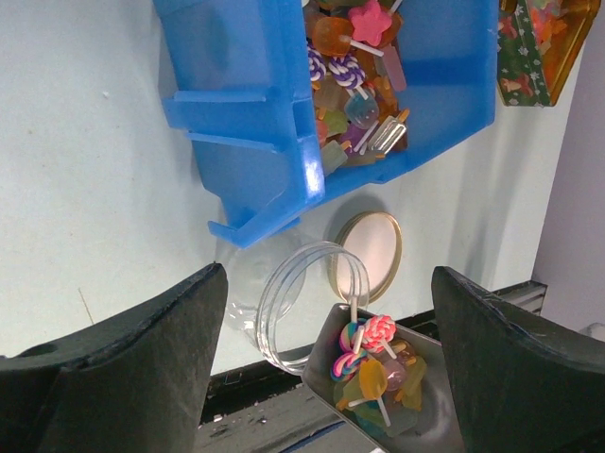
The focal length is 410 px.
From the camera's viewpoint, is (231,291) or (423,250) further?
(423,250)

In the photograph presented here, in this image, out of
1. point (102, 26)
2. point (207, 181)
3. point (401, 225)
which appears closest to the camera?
point (102, 26)

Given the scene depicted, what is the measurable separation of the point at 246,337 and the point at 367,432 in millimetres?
105

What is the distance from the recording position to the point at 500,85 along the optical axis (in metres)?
0.45

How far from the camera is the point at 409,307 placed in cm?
43.5

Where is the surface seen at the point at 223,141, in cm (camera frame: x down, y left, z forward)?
(-3.7, 3.4, 18.1)

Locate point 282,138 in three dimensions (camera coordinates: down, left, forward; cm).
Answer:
(-3.2, 0.7, 14.9)

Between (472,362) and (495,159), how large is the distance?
45.0 cm

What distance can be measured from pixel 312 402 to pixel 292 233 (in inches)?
6.36

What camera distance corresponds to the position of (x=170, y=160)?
0.23 m

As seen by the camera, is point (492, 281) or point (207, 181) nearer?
point (207, 181)

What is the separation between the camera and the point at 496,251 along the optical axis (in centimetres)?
55.5

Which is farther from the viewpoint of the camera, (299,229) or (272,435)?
(272,435)

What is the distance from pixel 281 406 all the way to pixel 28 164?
0.25 m

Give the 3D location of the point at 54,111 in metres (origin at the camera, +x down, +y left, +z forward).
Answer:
(-0.053, 0.113, 0.194)

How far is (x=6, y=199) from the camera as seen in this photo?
190 mm

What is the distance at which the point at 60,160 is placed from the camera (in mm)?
200

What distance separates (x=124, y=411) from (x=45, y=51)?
0.572 feet

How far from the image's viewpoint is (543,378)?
0.226 feet

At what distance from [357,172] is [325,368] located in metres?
0.12

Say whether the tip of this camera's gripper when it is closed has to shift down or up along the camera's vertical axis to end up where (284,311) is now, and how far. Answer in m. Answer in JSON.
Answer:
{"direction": "down", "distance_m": 0.047}

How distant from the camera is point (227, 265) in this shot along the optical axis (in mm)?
273

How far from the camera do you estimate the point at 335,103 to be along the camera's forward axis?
0.786 ft

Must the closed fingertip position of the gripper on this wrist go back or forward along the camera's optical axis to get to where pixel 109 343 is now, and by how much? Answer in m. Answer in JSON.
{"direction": "back", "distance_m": 0.067}

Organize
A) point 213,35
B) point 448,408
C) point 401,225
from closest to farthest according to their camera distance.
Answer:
point 213,35 < point 448,408 < point 401,225

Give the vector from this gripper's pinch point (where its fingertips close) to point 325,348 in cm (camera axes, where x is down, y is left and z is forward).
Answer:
(5.7, -0.5, 10.0)

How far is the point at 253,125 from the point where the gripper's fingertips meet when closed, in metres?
0.07
